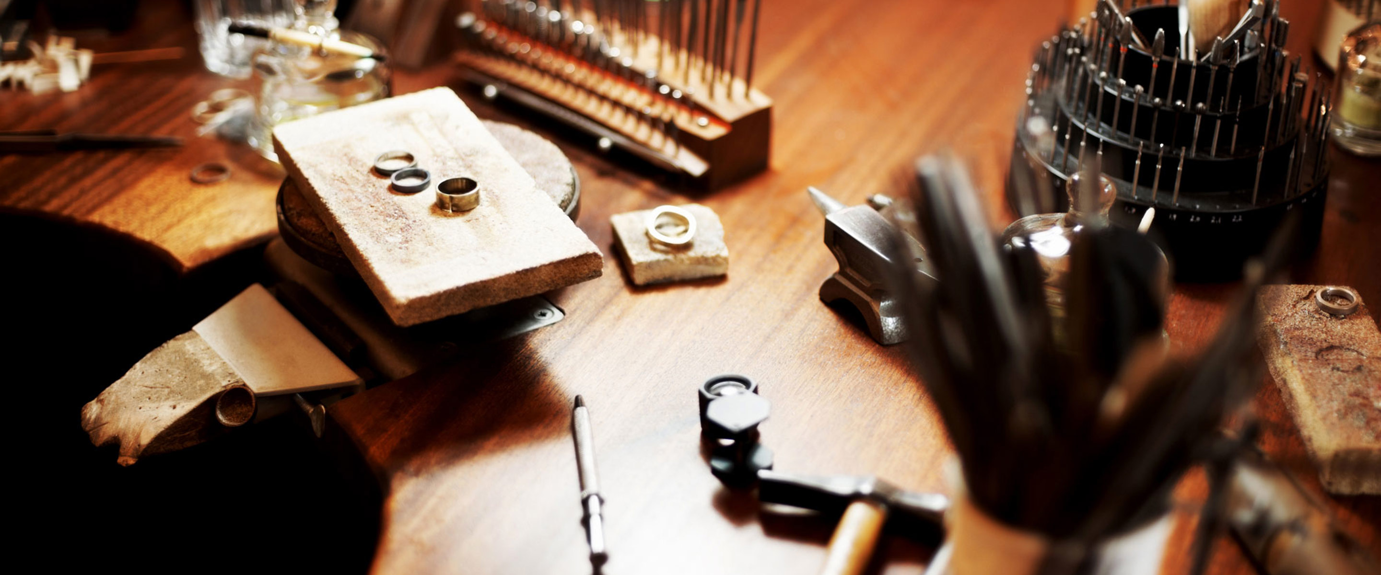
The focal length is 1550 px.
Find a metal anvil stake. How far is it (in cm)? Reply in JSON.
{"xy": [865, 262], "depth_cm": 73.5}
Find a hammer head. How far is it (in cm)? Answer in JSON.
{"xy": [849, 492], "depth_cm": 62.2}
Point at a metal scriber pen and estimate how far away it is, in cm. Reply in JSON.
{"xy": [589, 483], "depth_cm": 64.2}
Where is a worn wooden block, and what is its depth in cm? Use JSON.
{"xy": [423, 232], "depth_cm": 69.8}
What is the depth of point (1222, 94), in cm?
74.5
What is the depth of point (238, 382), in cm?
73.5
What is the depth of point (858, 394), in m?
0.700
